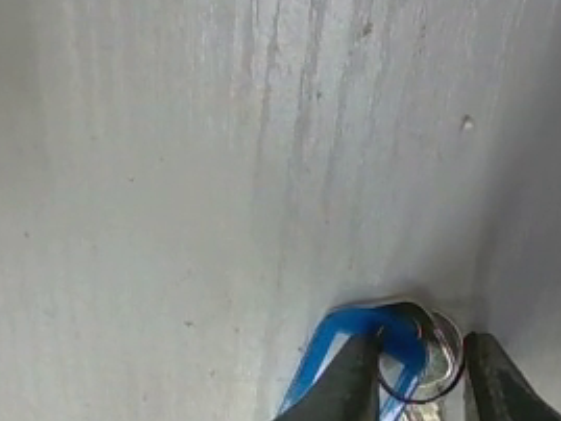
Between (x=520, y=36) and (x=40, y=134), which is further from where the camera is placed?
(x=40, y=134)

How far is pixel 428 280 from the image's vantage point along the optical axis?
0.465ft

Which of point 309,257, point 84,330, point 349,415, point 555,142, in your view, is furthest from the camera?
point 84,330

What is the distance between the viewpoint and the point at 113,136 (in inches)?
5.94

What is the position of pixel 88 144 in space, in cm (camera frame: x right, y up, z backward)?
(-3.3, 1.1, -15.4)

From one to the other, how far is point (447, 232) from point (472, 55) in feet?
0.10

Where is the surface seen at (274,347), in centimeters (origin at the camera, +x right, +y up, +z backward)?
(-0.1, -2.7, -16.1)

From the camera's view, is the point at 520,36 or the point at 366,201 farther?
the point at 366,201

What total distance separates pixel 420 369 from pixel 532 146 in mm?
49

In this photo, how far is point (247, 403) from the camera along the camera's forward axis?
0.17 metres

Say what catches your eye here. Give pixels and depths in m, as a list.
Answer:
- blue-headed key [405, 349]: 0.148 m

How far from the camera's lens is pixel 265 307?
15.7cm

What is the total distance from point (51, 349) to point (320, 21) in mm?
96

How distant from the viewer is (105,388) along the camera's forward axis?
0.18 m

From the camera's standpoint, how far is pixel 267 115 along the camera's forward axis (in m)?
0.14

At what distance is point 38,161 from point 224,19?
0.05 m

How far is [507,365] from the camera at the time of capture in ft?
0.39

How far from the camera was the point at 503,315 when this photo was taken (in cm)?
14.0
